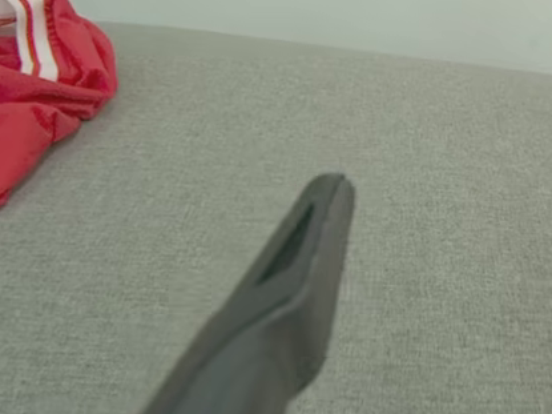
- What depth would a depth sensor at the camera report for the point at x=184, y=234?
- About 27.9 cm
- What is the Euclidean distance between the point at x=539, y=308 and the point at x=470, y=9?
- About 49.6 cm
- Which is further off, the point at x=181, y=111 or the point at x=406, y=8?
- The point at x=406, y=8
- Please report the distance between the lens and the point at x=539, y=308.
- About 23.8 cm
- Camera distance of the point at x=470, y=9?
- About 65.7 cm
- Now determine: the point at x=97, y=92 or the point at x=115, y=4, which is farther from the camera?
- The point at x=115, y=4
